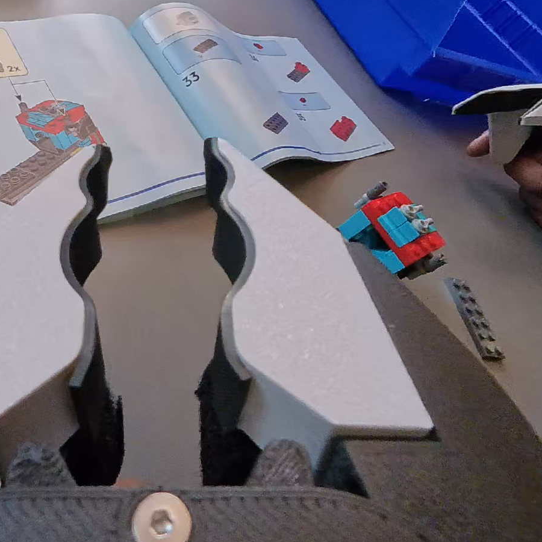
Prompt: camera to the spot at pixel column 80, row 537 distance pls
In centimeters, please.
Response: 5cm.

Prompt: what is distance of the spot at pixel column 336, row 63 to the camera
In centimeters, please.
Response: 42cm.

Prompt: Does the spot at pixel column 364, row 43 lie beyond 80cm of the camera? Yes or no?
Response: No.

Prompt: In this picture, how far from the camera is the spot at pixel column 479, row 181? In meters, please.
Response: 0.45m.

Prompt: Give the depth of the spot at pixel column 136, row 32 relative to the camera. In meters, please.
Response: 0.27m.

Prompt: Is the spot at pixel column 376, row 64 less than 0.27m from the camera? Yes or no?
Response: No.

